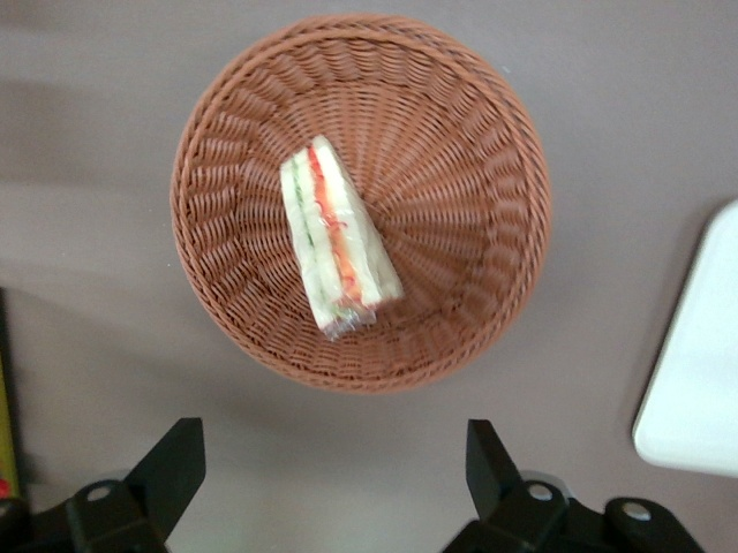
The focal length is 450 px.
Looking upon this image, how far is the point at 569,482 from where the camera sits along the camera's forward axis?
0.470m

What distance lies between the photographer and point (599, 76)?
34.9 centimetres

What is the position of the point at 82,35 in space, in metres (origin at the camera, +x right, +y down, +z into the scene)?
(-0.236, -0.202, 0.363)

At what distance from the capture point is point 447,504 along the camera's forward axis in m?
0.489

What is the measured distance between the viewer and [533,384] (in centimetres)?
43.7

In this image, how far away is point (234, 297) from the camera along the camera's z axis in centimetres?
38.9

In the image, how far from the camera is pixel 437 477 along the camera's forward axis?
0.479 metres

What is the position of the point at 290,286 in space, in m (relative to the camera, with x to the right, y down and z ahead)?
(-0.075, 0.003, 0.409)

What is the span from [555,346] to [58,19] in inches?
20.12

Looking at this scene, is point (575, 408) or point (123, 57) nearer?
point (123, 57)

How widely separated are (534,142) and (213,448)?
0.438 meters

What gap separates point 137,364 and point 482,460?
1.427 feet

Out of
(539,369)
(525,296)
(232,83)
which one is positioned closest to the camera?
(232,83)

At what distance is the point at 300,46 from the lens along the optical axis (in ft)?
1.017

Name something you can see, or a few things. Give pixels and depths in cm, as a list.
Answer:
- basket (461, 173): 36.4 cm
- sandwich (337, 247): 30.3 cm

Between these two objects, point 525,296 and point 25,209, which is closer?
point 525,296

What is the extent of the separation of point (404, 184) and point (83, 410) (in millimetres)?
421

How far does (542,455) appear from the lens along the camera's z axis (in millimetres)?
462
